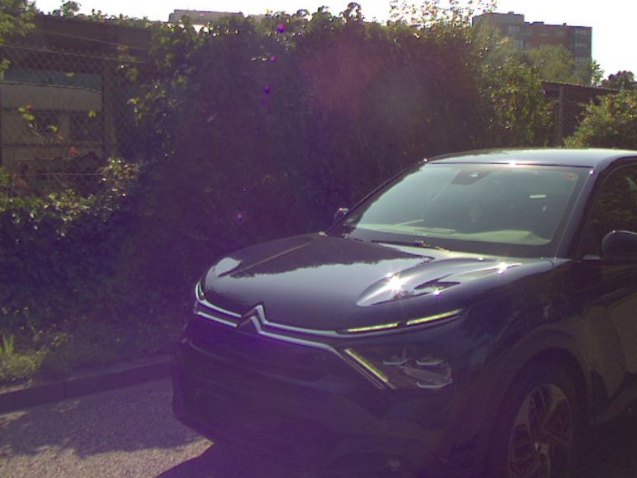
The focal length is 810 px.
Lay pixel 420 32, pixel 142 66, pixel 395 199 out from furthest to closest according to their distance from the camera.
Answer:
1. pixel 420 32
2. pixel 142 66
3. pixel 395 199

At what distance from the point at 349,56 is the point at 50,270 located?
3524 millimetres

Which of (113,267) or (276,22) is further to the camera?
(276,22)

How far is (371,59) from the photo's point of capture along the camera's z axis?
8013 millimetres

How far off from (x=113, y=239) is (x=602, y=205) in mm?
3653

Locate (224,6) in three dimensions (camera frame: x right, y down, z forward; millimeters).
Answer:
(-825, -1941, 6896)

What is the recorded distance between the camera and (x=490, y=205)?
460cm

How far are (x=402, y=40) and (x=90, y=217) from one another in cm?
372

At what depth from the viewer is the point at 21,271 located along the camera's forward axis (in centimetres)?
594

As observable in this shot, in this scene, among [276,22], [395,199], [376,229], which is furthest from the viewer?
[276,22]

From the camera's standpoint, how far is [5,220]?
5.90 metres

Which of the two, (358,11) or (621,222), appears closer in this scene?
(621,222)

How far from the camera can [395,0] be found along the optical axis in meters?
9.53

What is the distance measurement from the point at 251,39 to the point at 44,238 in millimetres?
2438

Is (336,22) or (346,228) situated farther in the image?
(336,22)

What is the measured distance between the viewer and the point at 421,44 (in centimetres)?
863

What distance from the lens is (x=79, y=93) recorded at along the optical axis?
17.2 m

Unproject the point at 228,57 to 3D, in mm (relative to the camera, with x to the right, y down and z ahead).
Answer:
(-790, -1517, 6955)

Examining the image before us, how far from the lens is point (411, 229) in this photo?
4.26 meters

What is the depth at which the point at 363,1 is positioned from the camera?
7.88 meters

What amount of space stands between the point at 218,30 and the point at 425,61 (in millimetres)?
2696

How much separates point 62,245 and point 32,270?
1.07 feet

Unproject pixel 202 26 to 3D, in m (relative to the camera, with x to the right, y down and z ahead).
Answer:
(-1.05, -1.83, 7.11)
